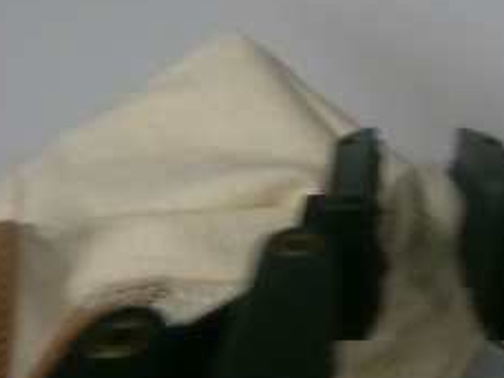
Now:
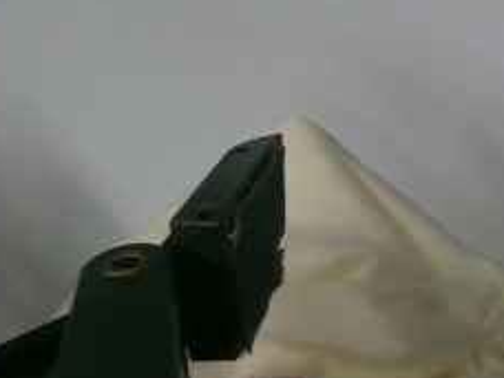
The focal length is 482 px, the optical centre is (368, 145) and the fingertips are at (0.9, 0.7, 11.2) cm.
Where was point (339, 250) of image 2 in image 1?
[272, 175]
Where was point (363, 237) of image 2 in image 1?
[303, 161]
